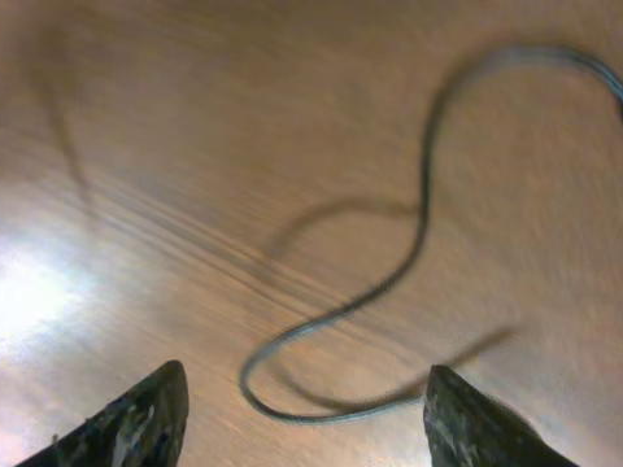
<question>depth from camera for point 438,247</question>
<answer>27.9 centimeters</answer>
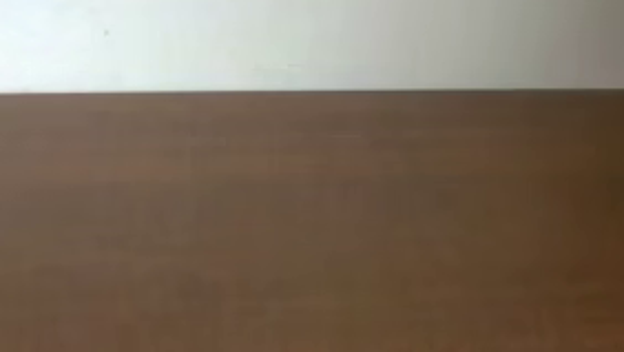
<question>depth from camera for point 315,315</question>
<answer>37.4 centimeters</answer>
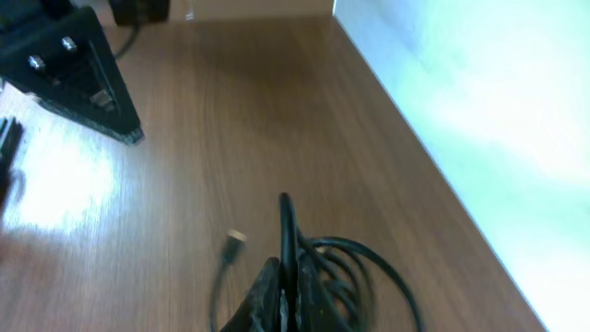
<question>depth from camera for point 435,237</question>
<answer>47.5 centimeters</answer>
